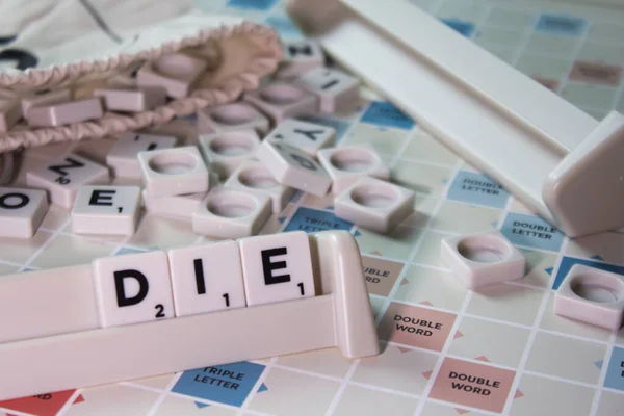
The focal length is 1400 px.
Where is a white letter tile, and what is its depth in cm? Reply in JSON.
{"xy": [67, 177], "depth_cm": 39.1}
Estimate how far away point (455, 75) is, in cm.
40.7
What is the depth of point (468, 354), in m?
0.327
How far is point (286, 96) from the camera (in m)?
0.445
